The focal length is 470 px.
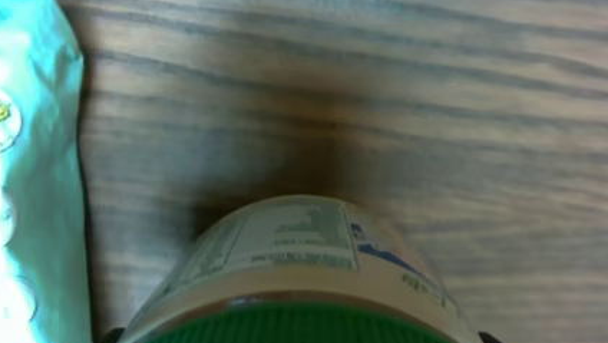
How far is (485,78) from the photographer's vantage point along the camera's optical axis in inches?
4.39

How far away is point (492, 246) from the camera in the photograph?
0.398 ft

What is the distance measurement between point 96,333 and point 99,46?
76 mm

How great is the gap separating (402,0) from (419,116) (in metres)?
0.027

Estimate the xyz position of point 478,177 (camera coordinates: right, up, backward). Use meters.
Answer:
(0.044, -0.001, -0.117)

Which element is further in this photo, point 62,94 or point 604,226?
point 604,226

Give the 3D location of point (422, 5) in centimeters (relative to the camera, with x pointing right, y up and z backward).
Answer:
(2.7, 3.8, -10.8)

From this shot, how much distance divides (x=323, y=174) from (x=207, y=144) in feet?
0.097

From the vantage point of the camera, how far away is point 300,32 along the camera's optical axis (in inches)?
4.28

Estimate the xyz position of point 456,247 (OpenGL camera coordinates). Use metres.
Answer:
(0.040, -0.020, -0.121)

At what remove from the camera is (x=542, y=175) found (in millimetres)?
117

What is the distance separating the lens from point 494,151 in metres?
0.116

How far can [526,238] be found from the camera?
0.121 metres

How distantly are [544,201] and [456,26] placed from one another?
1.98 inches

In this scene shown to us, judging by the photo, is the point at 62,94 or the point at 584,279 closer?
the point at 62,94

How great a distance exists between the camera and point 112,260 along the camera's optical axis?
121 mm

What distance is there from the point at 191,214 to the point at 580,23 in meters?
0.104

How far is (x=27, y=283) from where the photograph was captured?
95 millimetres

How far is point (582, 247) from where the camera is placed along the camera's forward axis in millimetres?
122

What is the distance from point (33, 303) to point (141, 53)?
59 millimetres

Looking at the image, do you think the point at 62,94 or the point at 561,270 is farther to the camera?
the point at 561,270
